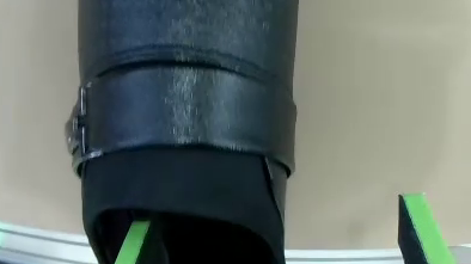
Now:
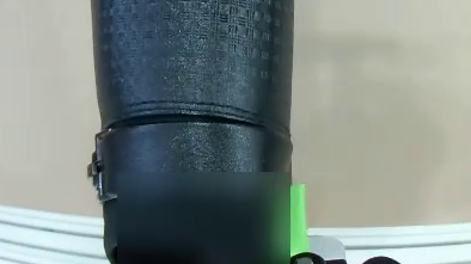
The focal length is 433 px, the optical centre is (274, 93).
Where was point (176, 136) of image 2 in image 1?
moved
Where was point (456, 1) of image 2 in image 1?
out of view
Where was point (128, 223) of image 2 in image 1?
on the gripper
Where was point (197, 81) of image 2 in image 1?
moved
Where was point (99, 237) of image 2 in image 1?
out of view
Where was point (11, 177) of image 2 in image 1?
out of view
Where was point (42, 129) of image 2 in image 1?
out of view
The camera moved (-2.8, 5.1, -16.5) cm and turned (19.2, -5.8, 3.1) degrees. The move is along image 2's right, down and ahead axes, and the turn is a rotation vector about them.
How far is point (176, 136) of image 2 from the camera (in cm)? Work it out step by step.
Same point in image 1: it moved, so can't triangulate
Estimated depth ≈ 11.2 cm
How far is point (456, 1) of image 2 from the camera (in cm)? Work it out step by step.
Same point in image 1: out of view, so can't triangulate
Estimated depth ≈ 34.6 cm
